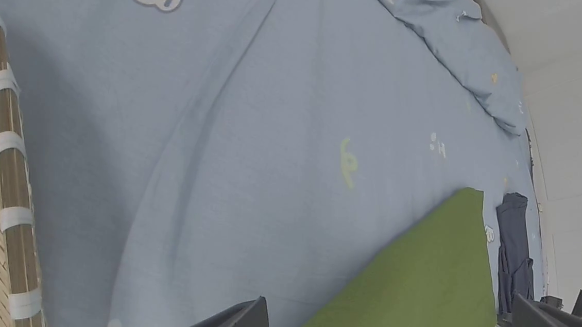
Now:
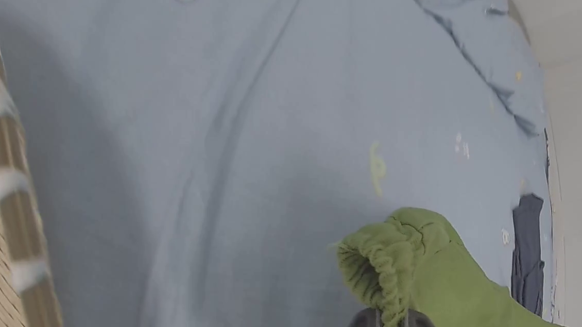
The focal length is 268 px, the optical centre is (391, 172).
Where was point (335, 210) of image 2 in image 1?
[304, 200]
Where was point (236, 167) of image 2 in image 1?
[208, 156]
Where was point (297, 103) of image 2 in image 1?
[267, 101]
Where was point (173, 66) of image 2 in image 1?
[154, 67]
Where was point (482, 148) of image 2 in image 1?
[460, 148]
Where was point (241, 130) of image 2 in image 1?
[214, 124]
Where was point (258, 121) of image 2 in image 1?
[230, 116]
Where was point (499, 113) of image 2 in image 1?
[477, 114]
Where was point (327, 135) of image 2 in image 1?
[297, 131]
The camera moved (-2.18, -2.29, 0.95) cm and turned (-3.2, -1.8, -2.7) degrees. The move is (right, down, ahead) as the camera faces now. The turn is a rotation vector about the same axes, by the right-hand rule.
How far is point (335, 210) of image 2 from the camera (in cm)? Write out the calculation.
In image 1: (304, 200)
Lens distortion: small
Corrected for the turn = (304, 200) rotated by (3.2, 1.8, 2.7) degrees = (313, 181)
Disparity in y = 181 − 210 = -29 px
Pixels from centre = 181 − 172 = 9 px
Depth = (focal length × move down − pixels from centre × move ahead) ÷ disparity = (268 × (-2.29) − 9 × 0.95) ÷ (-29) = (-613.72 − 8.55) ÷ (-29) = -622.27 ÷ (-29) = 21.5 cm
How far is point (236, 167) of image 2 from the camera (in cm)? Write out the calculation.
In image 1: (208, 156)
Lens distortion: too large to triangulate
Depth by eye ≈ 16.0 cm
